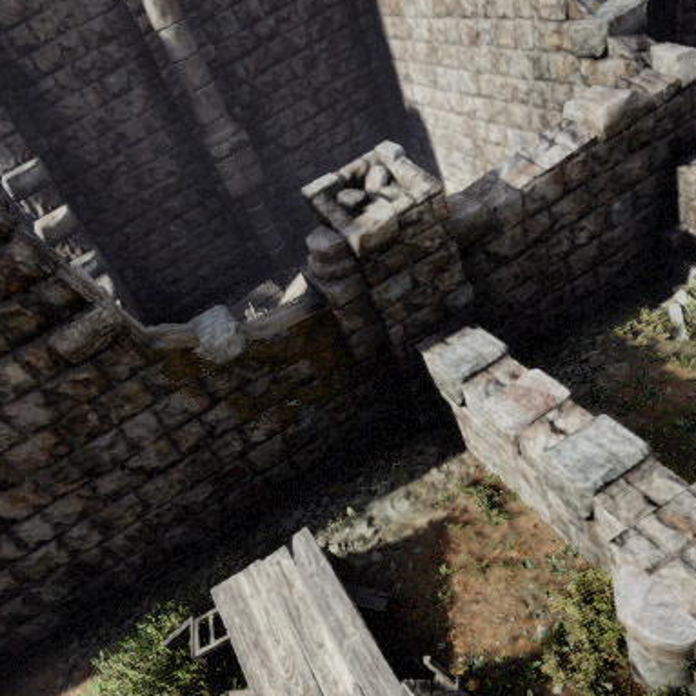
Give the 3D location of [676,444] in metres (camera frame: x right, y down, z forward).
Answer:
(4.16, 1.24, 7.05)

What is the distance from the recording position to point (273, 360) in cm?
778

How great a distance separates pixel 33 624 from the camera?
799 cm

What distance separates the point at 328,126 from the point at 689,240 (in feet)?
33.1

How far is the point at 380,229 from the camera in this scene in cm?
720

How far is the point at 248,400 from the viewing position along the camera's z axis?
7846 millimetres

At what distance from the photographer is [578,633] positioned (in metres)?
5.44

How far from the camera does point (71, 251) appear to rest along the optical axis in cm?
1335

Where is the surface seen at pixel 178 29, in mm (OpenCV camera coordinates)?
(-3589, -6701, 13731)

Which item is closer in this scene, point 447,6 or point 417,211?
point 417,211

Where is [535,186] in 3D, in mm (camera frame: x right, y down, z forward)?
(2600, -2170, 8269)

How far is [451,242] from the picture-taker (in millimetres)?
7710

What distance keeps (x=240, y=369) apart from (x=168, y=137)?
31.2ft

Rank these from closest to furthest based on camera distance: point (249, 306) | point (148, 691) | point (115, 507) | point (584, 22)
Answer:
point (148, 691) → point (115, 507) → point (584, 22) → point (249, 306)

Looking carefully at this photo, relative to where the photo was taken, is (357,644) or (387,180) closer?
(357,644)

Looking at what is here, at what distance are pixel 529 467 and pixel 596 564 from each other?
1.26 m

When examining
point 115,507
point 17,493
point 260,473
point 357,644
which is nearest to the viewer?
point 357,644

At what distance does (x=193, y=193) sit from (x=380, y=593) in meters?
12.2

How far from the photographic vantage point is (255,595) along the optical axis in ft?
21.4

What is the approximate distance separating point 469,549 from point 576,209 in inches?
205

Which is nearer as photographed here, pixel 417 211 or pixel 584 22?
pixel 417 211

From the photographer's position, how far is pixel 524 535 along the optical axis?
6.79 meters

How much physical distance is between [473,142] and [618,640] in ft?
37.1
